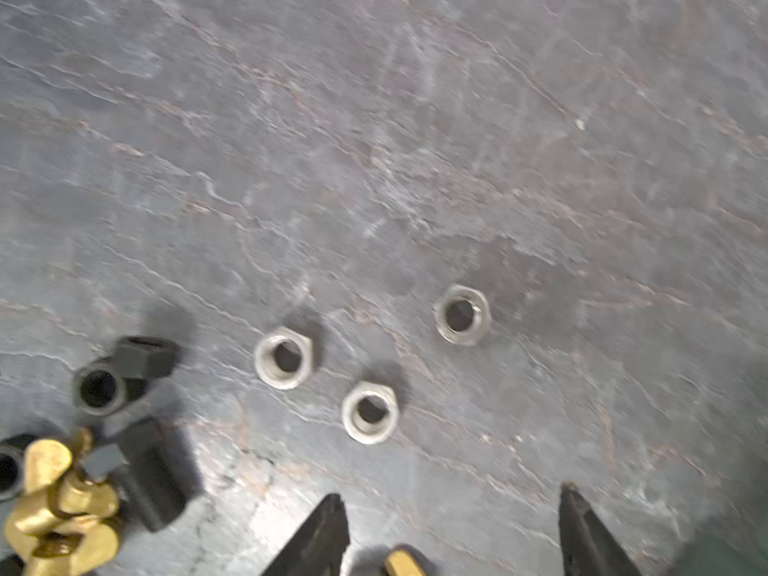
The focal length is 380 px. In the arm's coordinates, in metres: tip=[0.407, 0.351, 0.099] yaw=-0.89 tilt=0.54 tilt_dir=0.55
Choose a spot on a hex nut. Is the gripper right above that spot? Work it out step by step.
Hex nut: pixel (462, 313)
Where the gripper would land: (439, 434)
Offset right in the image ≈ 0.010 m
Offset up in the image ≈ 0.052 m
Image right, in the arm's axes = (cos(yaw), sin(yaw)) = (cos(-0.89), sin(-0.89)) = (0.629, -0.777)
Image up, in the arm's axes = (-sin(yaw), cos(yaw)) = (0.777, 0.629)
Move = offset right × image right + offset up × image up = 0.010 × (0.629, -0.777) + 0.052 × (0.777, 0.629) = (0.047, 0.025) m
Goal = tip + move = (0.407, 0.351) + (0.047, 0.025) = (0.454, 0.376) m
Distance to move = √(0.047² + 0.025²) = 0.053 m
Lined up (within 0.02 m)? 0.053 ≥ 0.02, so no
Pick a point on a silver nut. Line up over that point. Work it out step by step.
Silver nut: pixel (285, 348)
Where the gripper would land: (439, 434)
Offset right in the image ≈ -0.070 m
Offset up in the image ≈ 0.036 m
Image right, in the arm's axes = (cos(yaw), sin(yaw)) = (cos(-0.89), sin(-0.89)) = (0.629, -0.777)
Image up, in the arm's axes = (-sin(yaw), cos(yaw)) = (0.777, 0.629)
Move = offset right × image right + offset up × image up = -0.070 × (0.629, -0.777) + 0.036 × (0.777, 0.629) = (-0.016, 0.077) m
Goal = tip + move = (0.407, 0.351) + (-0.016, 0.077) = (0.391, 0.428) m
Distance to move = √((-0.016)² + 0.077²) = 0.079 m
Lined up to begin with (within 0.02 m)? 0.079 ≥ 0.02, so no
